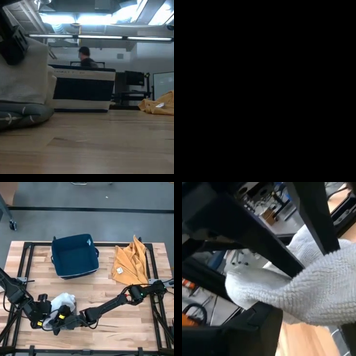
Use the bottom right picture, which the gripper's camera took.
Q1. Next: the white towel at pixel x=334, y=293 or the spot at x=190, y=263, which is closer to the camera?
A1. the white towel at pixel x=334, y=293

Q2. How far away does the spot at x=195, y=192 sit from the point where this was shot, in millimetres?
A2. Depth: 77mm.

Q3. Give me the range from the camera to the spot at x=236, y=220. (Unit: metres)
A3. 0.084m or so.

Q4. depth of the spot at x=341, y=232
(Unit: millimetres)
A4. 302mm, roughly.

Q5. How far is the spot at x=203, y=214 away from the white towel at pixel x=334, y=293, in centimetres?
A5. It comes to 7.3cm.

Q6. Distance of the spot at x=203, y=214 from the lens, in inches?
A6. That's 3.1in.

